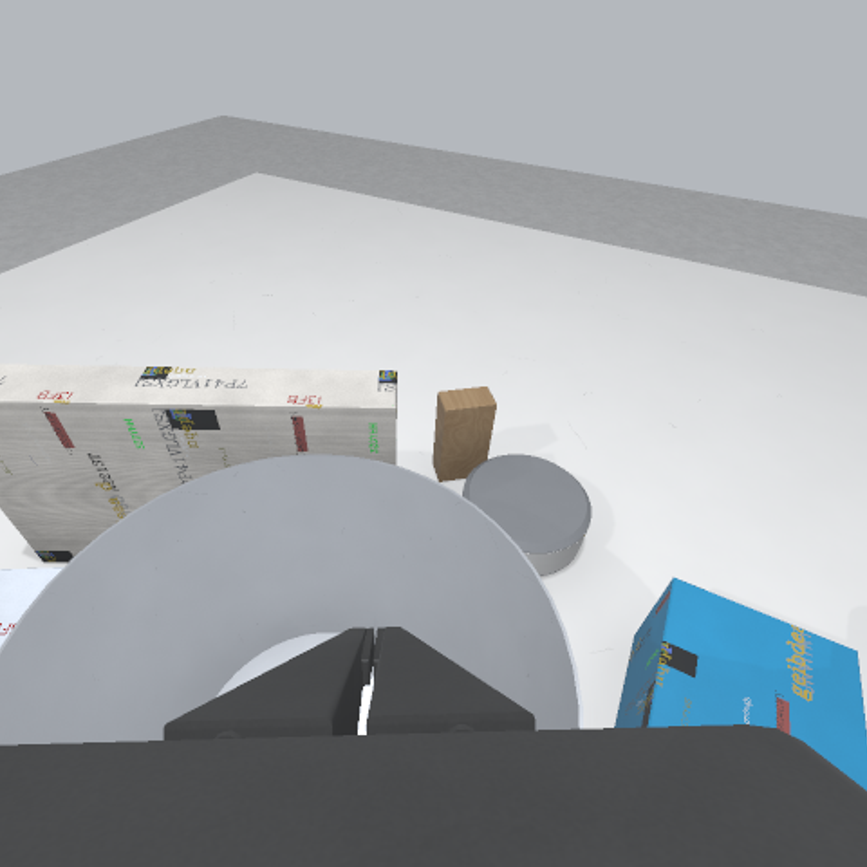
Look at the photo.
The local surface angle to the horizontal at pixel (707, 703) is 0°.
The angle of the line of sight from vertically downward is 48°.
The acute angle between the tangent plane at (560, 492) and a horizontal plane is 0°.
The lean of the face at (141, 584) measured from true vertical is 19°.
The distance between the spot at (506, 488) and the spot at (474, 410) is 5.7 centimetres.
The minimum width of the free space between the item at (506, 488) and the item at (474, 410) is 1.0 centimetres.
